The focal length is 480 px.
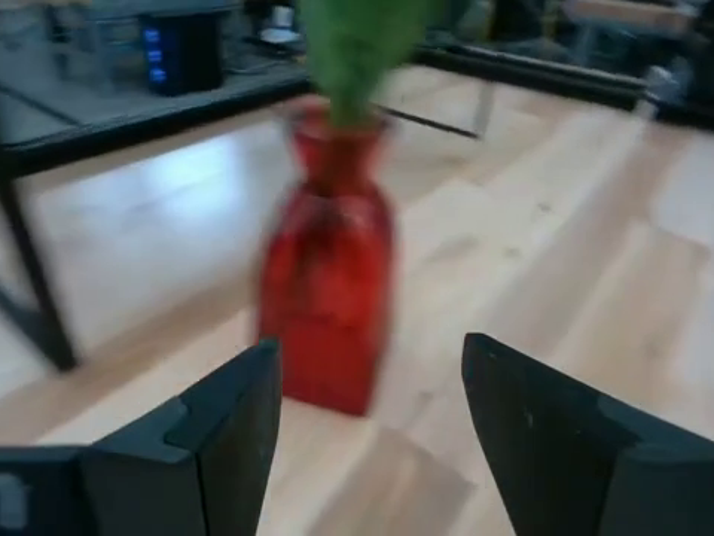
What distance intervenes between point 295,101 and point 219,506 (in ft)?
1.79

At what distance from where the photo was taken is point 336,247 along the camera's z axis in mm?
162

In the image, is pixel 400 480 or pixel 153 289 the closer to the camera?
pixel 400 480

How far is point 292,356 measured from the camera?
0.19m

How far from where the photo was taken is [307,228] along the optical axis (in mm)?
160

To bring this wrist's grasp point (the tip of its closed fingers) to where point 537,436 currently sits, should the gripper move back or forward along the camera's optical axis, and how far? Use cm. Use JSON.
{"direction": "back", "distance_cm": 3.3}

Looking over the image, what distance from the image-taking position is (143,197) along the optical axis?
1.124 ft

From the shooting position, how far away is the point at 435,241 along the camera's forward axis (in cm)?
33.3

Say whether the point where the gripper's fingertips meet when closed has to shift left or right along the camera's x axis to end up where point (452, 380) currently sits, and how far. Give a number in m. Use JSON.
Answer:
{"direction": "right", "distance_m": 0.040}

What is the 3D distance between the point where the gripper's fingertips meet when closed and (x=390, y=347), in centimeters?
13.4

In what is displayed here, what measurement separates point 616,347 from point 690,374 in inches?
1.39

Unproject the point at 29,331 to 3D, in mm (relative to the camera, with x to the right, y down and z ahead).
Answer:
(-158, 30, 222)

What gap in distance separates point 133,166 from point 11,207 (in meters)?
0.23

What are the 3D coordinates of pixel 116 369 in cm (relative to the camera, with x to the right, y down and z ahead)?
(-10.8, 4.6, 21.0)

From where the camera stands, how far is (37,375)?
0.20 metres

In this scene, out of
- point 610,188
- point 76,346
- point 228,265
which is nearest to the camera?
point 76,346

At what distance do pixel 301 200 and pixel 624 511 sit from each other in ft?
0.42

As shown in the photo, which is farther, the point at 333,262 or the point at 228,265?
the point at 228,265

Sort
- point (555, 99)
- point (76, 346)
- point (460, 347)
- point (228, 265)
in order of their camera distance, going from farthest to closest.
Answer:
1. point (555, 99)
2. point (228, 265)
3. point (460, 347)
4. point (76, 346)

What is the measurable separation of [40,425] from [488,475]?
17.7 cm

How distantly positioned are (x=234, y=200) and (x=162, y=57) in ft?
10.27

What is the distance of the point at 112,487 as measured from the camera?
0.04 metres

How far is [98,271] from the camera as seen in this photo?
0.27 metres

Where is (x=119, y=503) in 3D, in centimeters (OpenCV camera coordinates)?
(-2.0, 2.0, 4.0)

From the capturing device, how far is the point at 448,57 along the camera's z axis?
0.74 meters

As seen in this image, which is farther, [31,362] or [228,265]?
[228,265]

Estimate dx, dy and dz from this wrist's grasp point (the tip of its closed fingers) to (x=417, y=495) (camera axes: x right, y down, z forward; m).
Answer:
(0.018, 0.064, 0.068)
